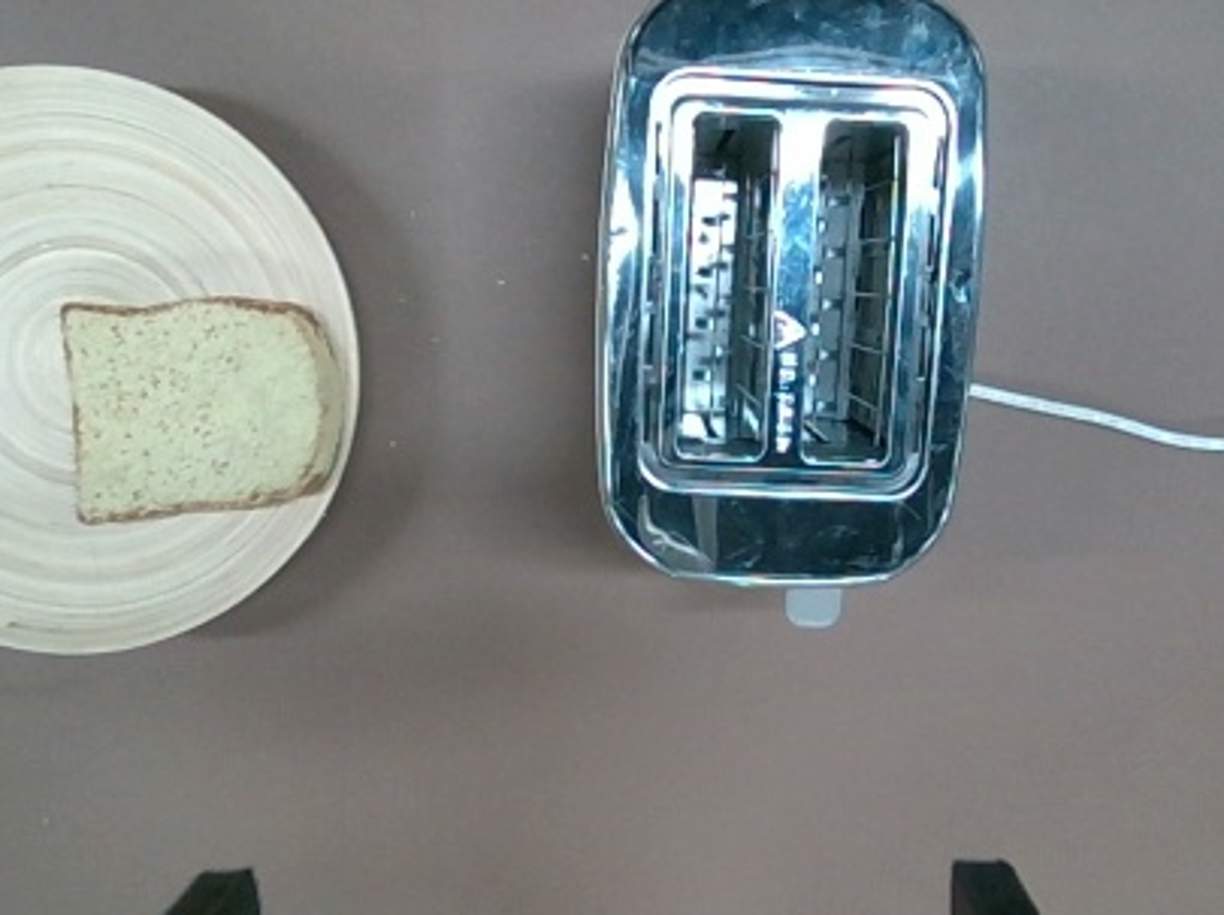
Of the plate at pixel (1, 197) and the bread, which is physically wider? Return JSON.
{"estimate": "plate"}
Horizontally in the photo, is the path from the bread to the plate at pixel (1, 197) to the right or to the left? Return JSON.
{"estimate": "left"}
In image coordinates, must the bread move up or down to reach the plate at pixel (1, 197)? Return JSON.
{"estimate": "up"}
